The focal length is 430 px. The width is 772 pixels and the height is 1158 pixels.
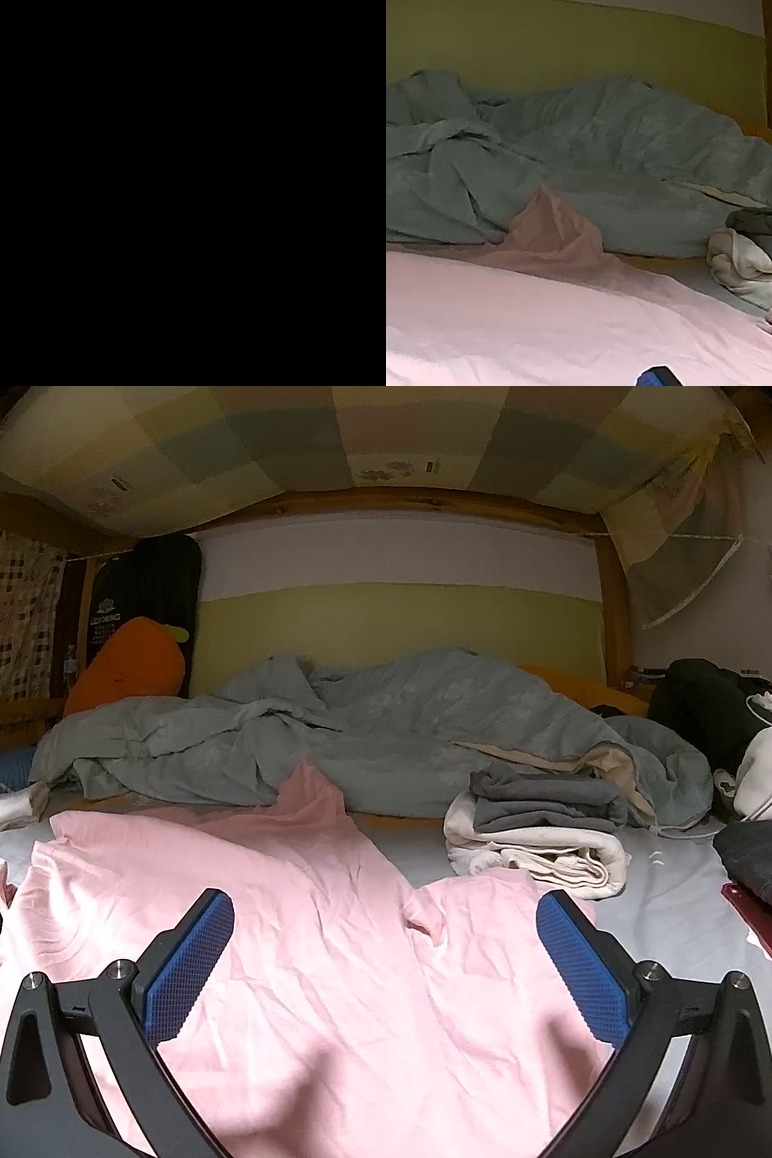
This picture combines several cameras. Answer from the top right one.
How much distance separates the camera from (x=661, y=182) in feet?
2.360

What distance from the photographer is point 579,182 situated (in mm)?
646

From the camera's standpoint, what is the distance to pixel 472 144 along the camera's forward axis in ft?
2.314

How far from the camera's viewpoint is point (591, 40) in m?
1.199

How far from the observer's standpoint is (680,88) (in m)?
1.290

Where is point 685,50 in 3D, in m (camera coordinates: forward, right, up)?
(1.287, 0.361, 0.447)

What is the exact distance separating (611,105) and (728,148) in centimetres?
28.7

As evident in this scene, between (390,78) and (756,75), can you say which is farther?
(756,75)

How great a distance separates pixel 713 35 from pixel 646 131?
2.143ft

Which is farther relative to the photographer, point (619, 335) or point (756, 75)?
point (756, 75)

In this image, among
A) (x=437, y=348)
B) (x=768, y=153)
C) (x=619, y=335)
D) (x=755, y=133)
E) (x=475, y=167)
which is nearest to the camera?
(x=437, y=348)

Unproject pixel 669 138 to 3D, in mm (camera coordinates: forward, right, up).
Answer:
(881, 194, 115)

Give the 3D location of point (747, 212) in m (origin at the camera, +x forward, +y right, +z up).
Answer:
(0.524, 0.222, -0.018)

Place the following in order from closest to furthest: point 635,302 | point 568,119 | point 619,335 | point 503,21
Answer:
point 619,335, point 635,302, point 568,119, point 503,21

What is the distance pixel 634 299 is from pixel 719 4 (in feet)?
4.173

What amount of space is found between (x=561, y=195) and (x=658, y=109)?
1.467 feet

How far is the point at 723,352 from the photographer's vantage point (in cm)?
29.9

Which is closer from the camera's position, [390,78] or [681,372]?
[681,372]

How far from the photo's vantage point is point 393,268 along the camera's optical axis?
0.350m

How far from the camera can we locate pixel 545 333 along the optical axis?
1.034ft

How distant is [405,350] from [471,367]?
49 millimetres

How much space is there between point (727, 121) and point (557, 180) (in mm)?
481

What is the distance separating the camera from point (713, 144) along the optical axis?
831 millimetres
